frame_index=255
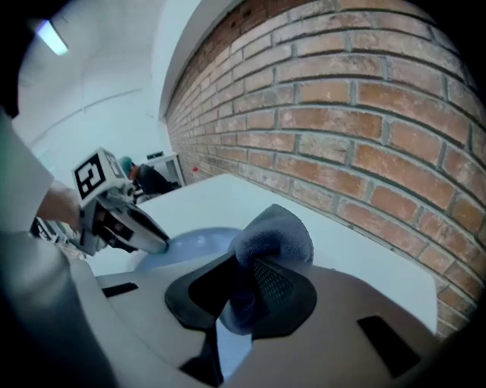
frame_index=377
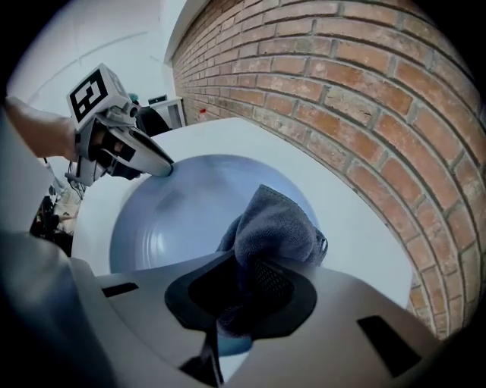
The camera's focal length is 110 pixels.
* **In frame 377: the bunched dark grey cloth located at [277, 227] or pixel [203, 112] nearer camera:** The bunched dark grey cloth located at [277, 227].
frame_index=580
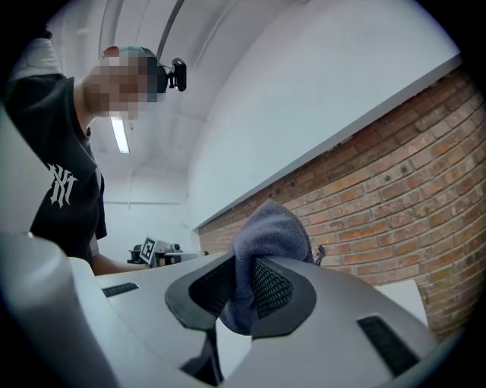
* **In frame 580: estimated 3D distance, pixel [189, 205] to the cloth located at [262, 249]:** 2.667 metres.
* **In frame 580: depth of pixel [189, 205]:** 2.464 metres.
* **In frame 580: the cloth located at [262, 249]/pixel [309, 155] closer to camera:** The cloth located at [262, 249].
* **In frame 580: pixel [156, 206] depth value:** 2.300 metres.
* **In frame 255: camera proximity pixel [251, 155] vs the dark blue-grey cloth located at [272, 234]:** The dark blue-grey cloth located at [272, 234].
